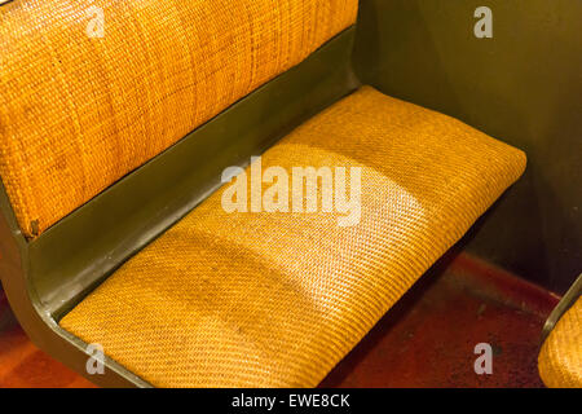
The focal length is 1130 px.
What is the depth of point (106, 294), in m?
1.930
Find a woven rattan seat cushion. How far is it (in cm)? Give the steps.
Pixel: (298, 258)
Edges: (119, 362), (499, 141)
Span in pixels = sqrt((499 - 119)**2 + (362 - 141)**2) = 440 px
Physical span ~ 76.0 cm
Depth = focal length * physical span / span in pixels = 1130 * 76.0 / 440 = 195.2 cm
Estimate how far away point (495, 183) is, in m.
2.178
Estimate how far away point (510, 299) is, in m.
2.429
